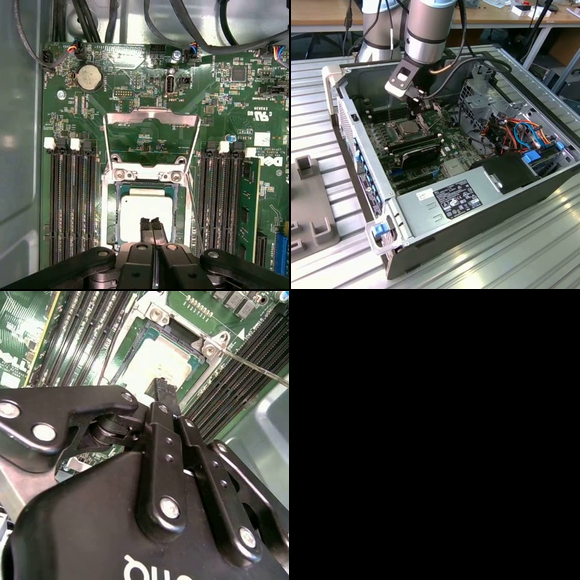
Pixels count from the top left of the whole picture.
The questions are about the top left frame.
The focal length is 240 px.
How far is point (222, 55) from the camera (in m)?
0.197
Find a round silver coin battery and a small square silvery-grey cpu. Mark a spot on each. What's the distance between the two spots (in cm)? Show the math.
Round silver coin battery: at (89, 76), depth ≈ 19.4 cm
Small square silvery-grey cpu: at (136, 208), depth ≈ 19.5 cm
Gap in the image plane ≈ 11.4 cm
Depth gap = 19.5 − 19.4 = 0.1 cm
Straight-line distance = √(gap in the image plane² + depth gap²) = √(11.4² + 0.1²) = 11.4 cm
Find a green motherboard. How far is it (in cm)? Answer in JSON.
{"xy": [229, 96], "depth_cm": 19.9}
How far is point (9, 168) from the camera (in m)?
0.160
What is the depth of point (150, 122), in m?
0.200
